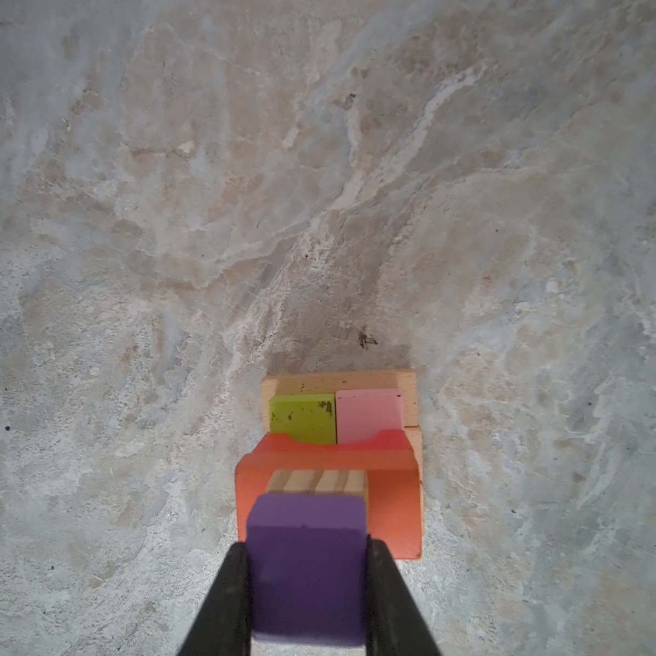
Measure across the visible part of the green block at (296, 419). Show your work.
Actual span ≈ 2.9 cm
Endpoints: (270, 421), (335, 418)
Span in pixels = √((335 - 270)² + (421 - 418)²) = 65 px
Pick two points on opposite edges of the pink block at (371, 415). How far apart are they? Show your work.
Actual span ≈ 2.9 cm
Endpoints: (336, 417), (403, 415)
Span in pixels = √((403 - 336)² + (417 - 415)²) = 67 px
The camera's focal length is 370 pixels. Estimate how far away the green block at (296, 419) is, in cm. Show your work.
Depth = focal length × actual span / span in pixels = 370 × 2.9 / 65 = 16.5 cm
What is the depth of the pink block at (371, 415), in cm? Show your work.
Depth = focal length × actual span / span in pixels = 370 × 2.9 / 67 = 16.0 cm
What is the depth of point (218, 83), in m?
0.187
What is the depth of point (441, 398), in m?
0.186
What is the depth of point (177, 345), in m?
0.198
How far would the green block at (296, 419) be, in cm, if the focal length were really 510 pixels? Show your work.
Depth = focal length × actual span / span in pixels = 510 × 2.9 / 65 = 22.8 cm
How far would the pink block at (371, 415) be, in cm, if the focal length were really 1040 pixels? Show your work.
Depth = focal length × actual span / span in pixels = 1040 × 2.9 / 67 = 45.0 cm
